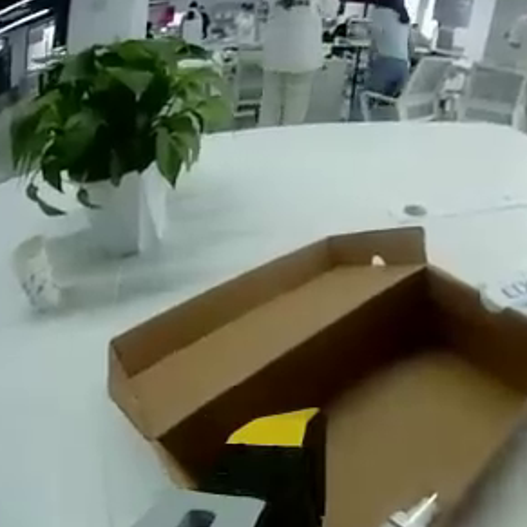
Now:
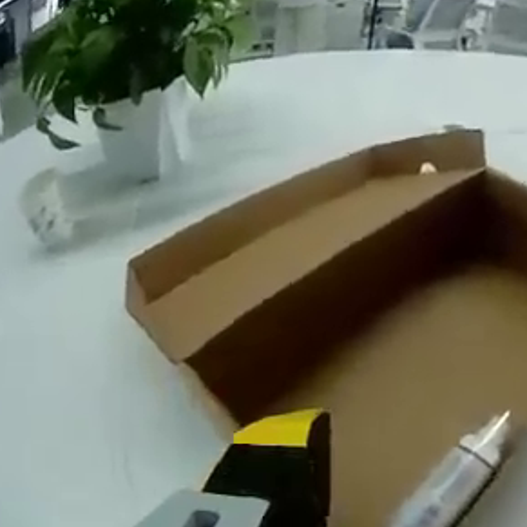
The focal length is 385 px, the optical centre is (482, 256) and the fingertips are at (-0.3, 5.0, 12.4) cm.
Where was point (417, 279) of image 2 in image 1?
[377, 361]
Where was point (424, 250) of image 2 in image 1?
[377, 338]
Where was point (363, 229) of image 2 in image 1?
[319, 322]
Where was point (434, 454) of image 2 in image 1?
[369, 525]
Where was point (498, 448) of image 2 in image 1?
[425, 525]
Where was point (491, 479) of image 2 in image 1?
out of view
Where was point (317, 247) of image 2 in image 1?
[281, 338]
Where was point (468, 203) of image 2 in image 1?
[412, 297]
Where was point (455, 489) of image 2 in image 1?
out of view
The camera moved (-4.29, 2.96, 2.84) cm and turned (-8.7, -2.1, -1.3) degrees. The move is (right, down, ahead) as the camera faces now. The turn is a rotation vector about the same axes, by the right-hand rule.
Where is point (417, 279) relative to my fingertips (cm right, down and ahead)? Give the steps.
In image 1: (377, 361)
Lens distortion: too large to triangulate
Depth by eye ≈ 33.1 cm
Right of the camera = (x − centre x) × depth ÷ focal length = (417 − 482) × 33.1 ÷ 385 = -5.6 cm
Down from the camera = (y − centre y) × depth ÷ focal length = (279 − 256) × 33.1 ÷ 385 = 2.0 cm
From the fingertips = (right, down, depth) − fingertips = (-5.6, 2.0, 33.1) − (-0.3, 5.0, 12.4) = (-5.3, -3.0, 20.7) cm
Would the fingertips close on that exact spot? no
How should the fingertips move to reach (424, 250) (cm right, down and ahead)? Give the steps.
In image 1: (377, 338)
Lens distortion: too large to triangulate
Depth by eye ≈ 31.7 cm
Right of the camera = (x − centre x) × depth ÷ focal length = (424 − 482) × 31.7 ÷ 385 = -4.8 cm
Down from the camera = (y − centre y) × depth ÷ focal length = (250 − 256) × 31.7 ÷ 385 = -0.5 cm
From the fingertips = (right, down, depth) − fingertips = (-4.8, -0.5, 31.7) − (-0.3, 5.0, 12.4) = (-4.5, -5.5, 19.3) cm
Would the fingertips close on that exact spot? no
